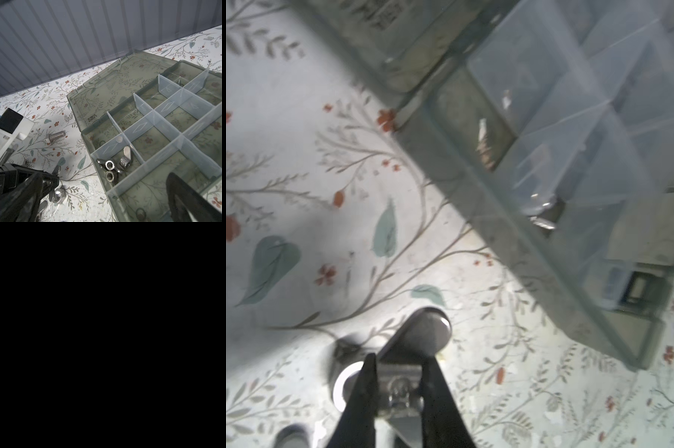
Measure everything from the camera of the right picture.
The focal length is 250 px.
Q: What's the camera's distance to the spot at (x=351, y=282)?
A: 0.127 m.
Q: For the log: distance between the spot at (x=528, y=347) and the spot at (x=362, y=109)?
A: 0.186 m.
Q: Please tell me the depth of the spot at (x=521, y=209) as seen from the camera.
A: 0.124 m.
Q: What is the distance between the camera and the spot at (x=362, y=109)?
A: 0.132 m.
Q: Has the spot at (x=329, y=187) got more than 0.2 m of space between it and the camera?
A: Nope.
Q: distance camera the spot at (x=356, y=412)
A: 0.061 m.
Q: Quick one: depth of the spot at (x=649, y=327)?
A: 0.188 m.
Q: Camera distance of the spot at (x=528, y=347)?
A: 0.196 m.
